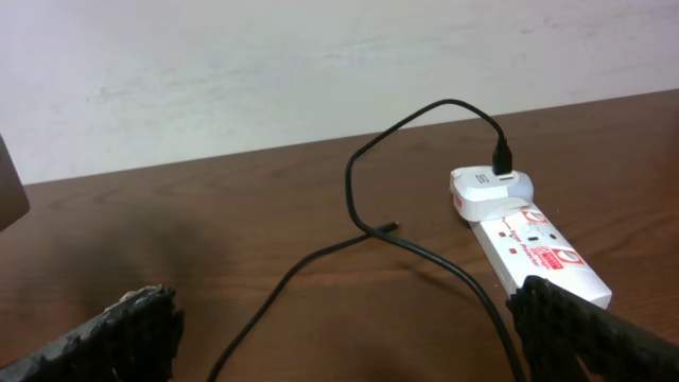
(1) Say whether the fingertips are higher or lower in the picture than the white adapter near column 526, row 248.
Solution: lower
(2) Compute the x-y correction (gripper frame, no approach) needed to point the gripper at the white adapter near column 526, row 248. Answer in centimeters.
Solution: 15.8 to the right / 9.3 down
